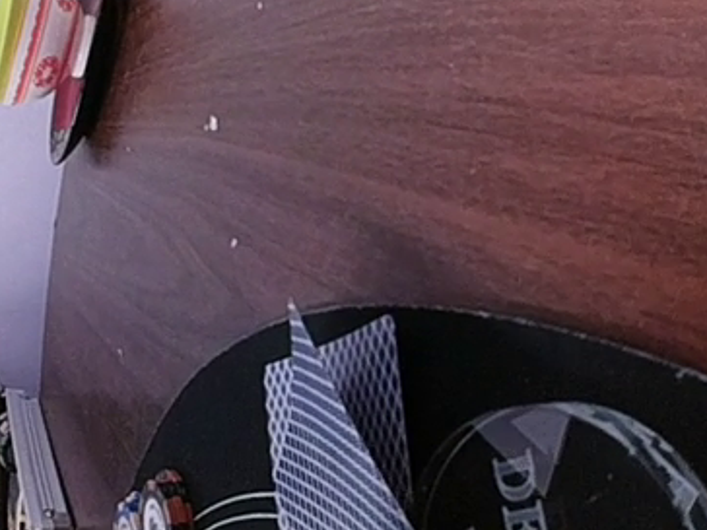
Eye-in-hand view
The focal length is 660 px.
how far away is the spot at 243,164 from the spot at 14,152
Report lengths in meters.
About 0.465 meters.
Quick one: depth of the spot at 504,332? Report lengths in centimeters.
About 11.0 centimeters.
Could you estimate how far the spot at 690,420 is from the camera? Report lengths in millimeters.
About 80 millimeters.
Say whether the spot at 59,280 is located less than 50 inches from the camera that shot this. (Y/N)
Y.
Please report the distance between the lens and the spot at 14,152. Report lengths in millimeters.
About 570 millimeters.
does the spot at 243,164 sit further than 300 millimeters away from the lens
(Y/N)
N.
